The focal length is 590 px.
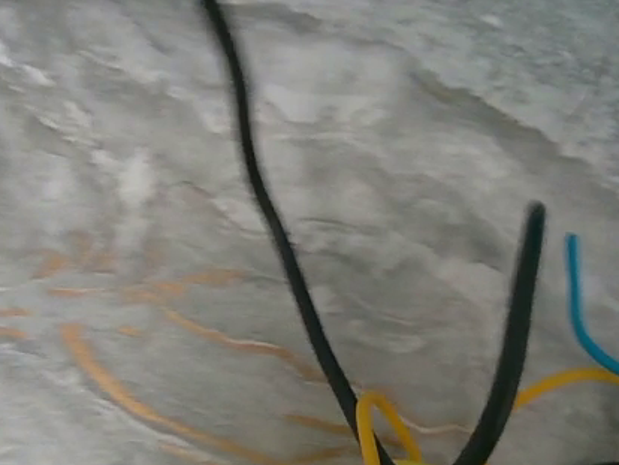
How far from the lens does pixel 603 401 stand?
0.319ft

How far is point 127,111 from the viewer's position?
0.338 feet

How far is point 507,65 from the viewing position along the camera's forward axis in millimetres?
103

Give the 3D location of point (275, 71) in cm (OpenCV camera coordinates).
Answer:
(-0.6, -2.8, 10.3)

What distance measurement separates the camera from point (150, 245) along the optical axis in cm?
10.1

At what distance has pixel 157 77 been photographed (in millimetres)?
103

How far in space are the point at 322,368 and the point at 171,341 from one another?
0.026m

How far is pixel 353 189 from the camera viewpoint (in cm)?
10.1

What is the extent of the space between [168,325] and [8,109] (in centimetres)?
4.4

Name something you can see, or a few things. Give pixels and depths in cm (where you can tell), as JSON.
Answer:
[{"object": "black strand", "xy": [254, 183]}, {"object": "desk", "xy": [90, 108], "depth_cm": 10.3}]

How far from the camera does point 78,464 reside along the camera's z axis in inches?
3.87

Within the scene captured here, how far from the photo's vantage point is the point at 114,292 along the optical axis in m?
0.101

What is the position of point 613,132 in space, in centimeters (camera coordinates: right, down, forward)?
(5.5, -1.8, 10.1)

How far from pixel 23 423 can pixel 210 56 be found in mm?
68

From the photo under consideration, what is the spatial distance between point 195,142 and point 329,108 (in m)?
0.024
